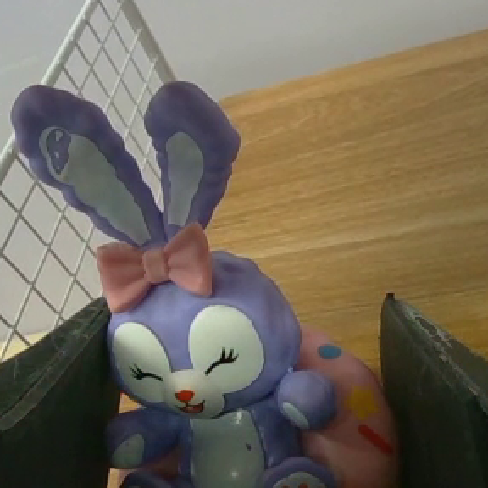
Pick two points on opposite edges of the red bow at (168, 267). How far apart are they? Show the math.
Physical size ≈ 1.8 cm
Opposite edges: (101, 284), (208, 257)
Size in the image = sqrt((208 - 101)^2 + (284 - 257)^2) = 110 px
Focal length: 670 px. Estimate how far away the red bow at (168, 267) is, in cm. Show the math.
Distance = focal length * physical size / size in the image = 670 * 1.8 / 110 = 11.0 cm
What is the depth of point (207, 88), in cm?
41.5
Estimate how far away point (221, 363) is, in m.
0.11
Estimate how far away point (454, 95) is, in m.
0.22
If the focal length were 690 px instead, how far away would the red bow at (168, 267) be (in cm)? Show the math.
Distance = focal length * physical size / size in the image = 690 * 1.8 / 110 = 11.3 cm
